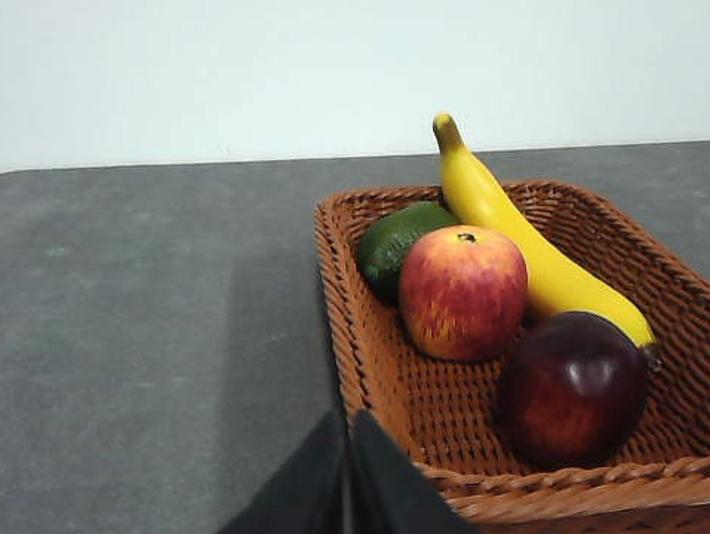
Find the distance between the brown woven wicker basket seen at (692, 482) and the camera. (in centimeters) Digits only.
22.6
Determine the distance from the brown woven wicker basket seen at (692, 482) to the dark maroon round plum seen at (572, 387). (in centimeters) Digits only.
5.9
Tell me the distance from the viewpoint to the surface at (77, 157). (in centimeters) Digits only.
70.4
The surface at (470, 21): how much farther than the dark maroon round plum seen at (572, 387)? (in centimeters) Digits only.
42.4
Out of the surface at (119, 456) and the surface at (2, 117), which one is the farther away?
surface at (2, 117)
